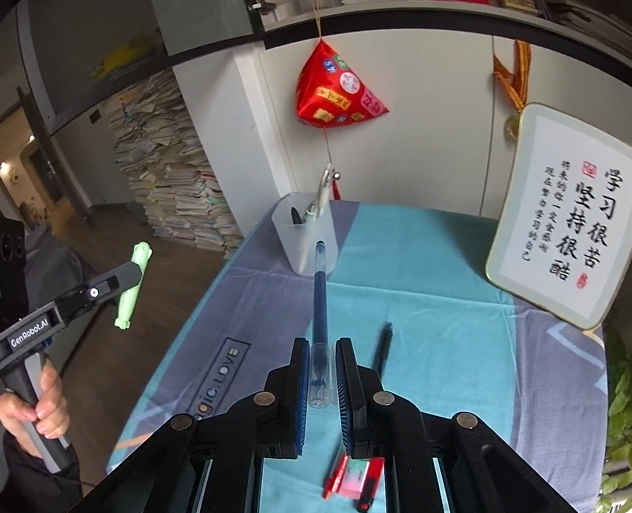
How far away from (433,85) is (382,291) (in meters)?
0.435

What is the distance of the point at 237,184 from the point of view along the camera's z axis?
2.641ft

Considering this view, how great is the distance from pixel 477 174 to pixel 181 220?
4.360 feet

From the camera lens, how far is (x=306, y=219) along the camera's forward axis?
30.7 cm

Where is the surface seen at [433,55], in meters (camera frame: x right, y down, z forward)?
(0.223, -0.400, 0.389)

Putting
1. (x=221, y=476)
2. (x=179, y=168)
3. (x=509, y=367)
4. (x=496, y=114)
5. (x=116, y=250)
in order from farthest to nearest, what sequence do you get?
(x=116, y=250)
(x=179, y=168)
(x=496, y=114)
(x=509, y=367)
(x=221, y=476)

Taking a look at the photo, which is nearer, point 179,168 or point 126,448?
point 126,448

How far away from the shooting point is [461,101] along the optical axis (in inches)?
17.05

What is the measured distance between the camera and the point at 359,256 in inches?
15.28

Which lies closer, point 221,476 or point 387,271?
point 221,476

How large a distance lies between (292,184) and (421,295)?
584 millimetres

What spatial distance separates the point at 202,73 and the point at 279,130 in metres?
0.268

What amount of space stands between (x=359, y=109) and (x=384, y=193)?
258 mm

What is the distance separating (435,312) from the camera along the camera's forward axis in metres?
0.296

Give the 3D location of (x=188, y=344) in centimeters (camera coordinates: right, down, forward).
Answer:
(-17.7, 11.9, 33.3)

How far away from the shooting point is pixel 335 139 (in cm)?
63.2

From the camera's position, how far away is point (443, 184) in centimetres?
58.9

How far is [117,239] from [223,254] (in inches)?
49.79

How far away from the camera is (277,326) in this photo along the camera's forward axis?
0.331 metres

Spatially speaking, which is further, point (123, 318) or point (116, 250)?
point (116, 250)

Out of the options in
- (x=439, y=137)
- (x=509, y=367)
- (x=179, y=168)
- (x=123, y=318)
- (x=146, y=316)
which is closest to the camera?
(x=123, y=318)

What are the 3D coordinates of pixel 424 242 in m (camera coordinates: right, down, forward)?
(0.160, -0.023, 0.382)

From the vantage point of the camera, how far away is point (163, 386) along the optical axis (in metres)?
0.291
